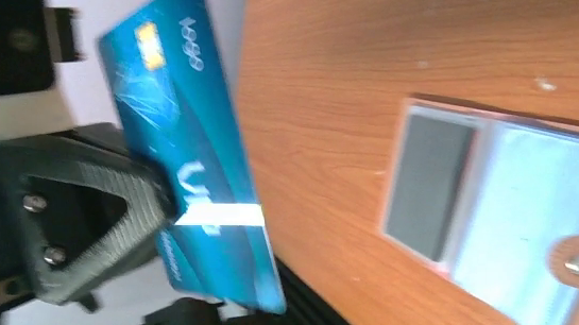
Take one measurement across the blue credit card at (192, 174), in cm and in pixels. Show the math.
Real size ≈ 8.5 cm
Edges: (147, 4), (225, 298)
Size in pixels = √((225 - 147)² + (298 - 4)²) = 304 px
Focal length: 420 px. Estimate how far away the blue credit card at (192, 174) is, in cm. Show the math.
Distance from the camera = focal length · real size / size in pixels = 420 · 8.5 / 304 = 11.7 cm
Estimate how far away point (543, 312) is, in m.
0.21
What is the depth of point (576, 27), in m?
0.20
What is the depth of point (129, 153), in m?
0.14
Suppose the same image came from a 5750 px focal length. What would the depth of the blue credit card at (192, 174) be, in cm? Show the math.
Distance from the camera = focal length · real size / size in pixels = 5750 · 8.5 / 304 = 160.8 cm
